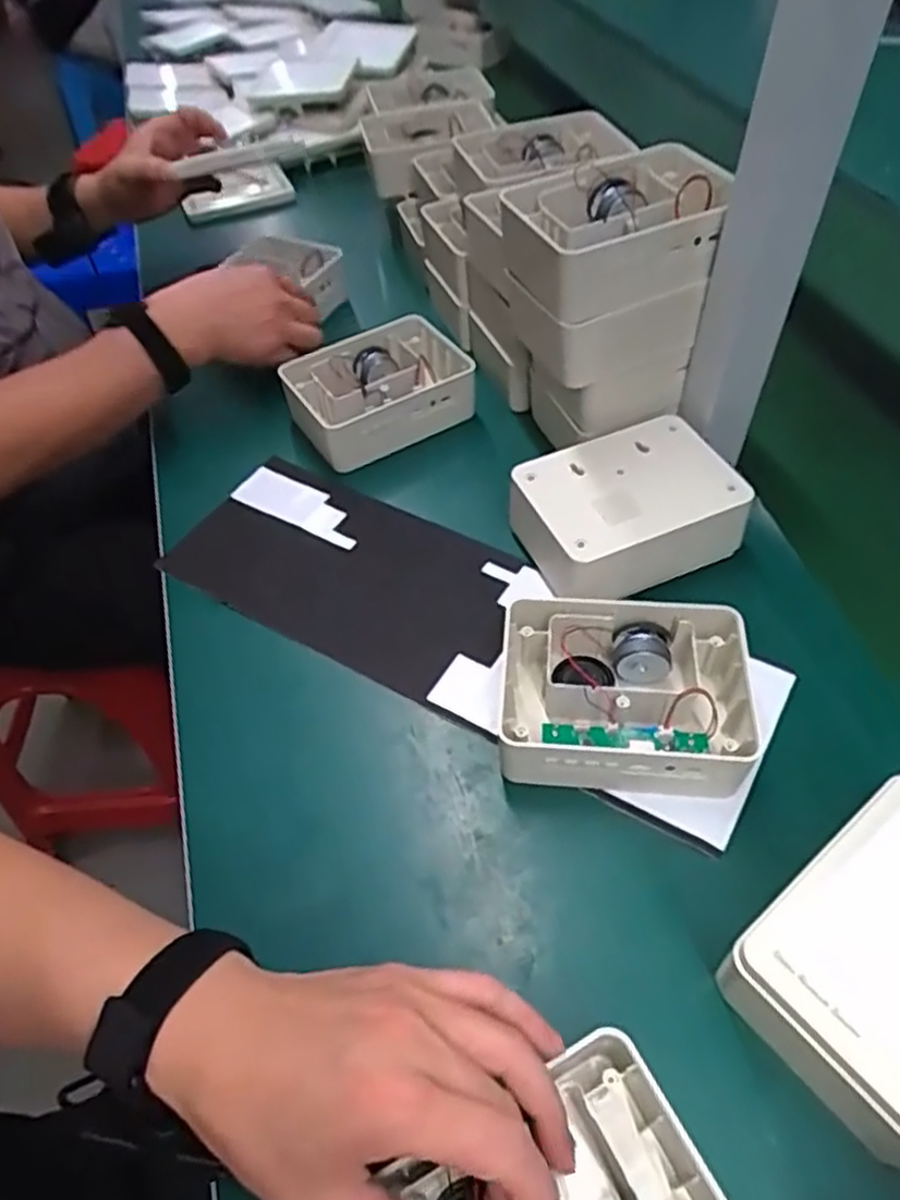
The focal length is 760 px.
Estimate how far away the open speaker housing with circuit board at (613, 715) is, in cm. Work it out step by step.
Opposite edges: (501, 699), (753, 697)
Physical size: about 15.2 cm
Size in the image = sqrt((753 - 501)^2 + (699 - 697)^2) = 252 px
Distance from the camera = focal length * physical size / size in the image = 760 * 15.2 / 252 = 45.8 cm
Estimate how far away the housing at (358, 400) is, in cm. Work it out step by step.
Opposite edges: (299, 429), (470, 357)
Physical size: about 16.2 cm
Size in the image = sqrt((470 - 299)^2 + (429 - 357)^2) = 186 px
Distance from the camera = focal length * physical size / size in the image = 760 * 16.2 / 186 = 66.2 cm
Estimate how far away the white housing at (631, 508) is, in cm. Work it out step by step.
Opposite edges: (522, 547), (739, 474)
Physical size: about 16.4 cm
Size in the image = sqrt((739 - 522)^2 + (547 - 474)^2) = 229 px
Distance from the camera = focal length * physical size / size in the image = 760 * 16.4 / 229 = 54.4 cm
